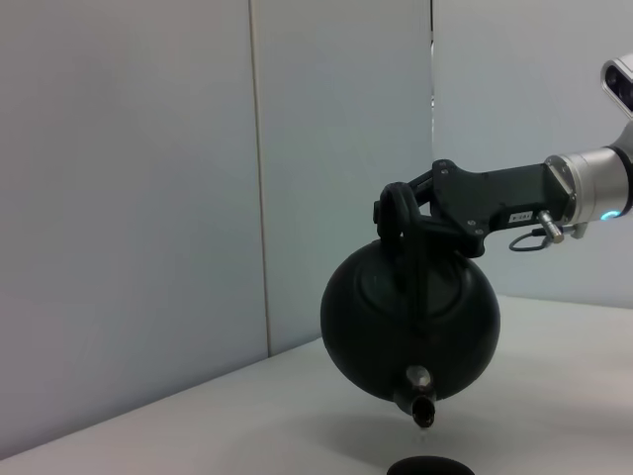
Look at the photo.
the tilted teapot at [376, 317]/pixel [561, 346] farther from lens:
Pixel [561, 346].
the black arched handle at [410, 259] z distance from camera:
38.3 cm.
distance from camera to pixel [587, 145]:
81.7 cm.
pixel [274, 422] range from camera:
50.4 cm.
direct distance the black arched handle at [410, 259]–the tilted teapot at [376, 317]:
4.3 cm.
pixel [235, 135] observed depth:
62.6 cm.
